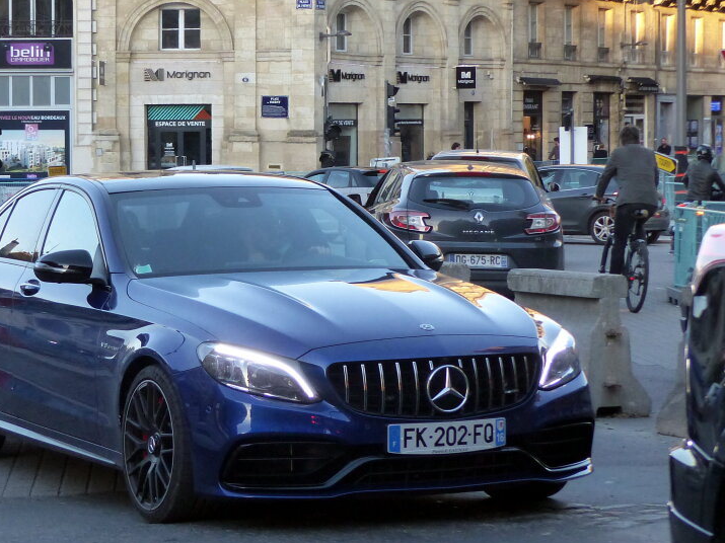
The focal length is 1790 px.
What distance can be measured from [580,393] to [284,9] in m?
45.2

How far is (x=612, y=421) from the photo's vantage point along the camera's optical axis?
11.1 metres

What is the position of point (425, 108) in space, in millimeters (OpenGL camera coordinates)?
(2010, 5205, -57406)

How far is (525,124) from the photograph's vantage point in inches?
2460

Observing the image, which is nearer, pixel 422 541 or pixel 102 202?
pixel 422 541

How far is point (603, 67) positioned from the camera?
66.4 metres

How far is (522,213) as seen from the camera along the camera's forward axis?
61.1ft

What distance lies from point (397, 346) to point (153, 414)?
1.13m

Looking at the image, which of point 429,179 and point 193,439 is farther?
point 429,179

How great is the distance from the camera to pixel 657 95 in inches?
2703

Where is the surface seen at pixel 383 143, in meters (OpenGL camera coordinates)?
(0.65, 3.93, -54.91)

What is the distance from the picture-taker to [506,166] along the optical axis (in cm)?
1975

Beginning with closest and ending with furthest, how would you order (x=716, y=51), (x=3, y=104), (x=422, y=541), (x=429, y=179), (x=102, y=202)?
(x=422, y=541), (x=102, y=202), (x=429, y=179), (x=3, y=104), (x=716, y=51)

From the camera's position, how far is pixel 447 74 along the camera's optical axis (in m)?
57.6

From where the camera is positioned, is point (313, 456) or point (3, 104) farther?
point (3, 104)

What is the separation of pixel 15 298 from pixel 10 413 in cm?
58

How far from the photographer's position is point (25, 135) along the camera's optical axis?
171 feet

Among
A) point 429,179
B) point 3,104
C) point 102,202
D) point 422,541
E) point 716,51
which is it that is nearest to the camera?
point 422,541

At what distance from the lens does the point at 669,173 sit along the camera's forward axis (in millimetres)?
35307

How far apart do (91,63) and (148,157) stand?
10.6 feet

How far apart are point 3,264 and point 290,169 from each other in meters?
42.4

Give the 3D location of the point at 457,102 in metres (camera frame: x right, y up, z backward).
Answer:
(3.08, 5.46, -58.05)

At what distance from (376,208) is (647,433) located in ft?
28.7
